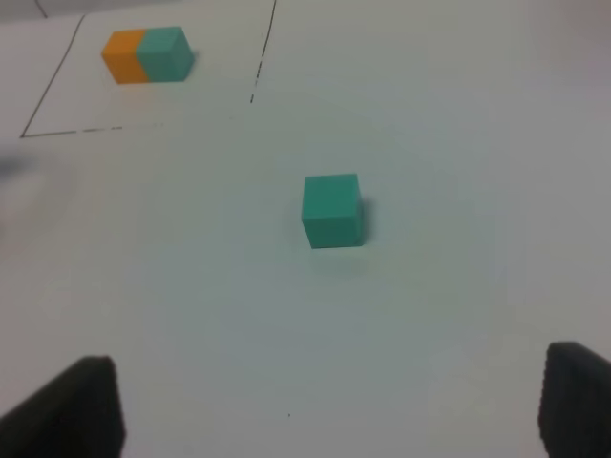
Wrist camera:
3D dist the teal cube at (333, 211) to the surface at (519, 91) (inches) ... 8.8
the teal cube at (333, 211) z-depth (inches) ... 16.0
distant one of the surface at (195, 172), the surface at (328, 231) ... surface at (195, 172)
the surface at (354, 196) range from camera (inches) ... 16.2
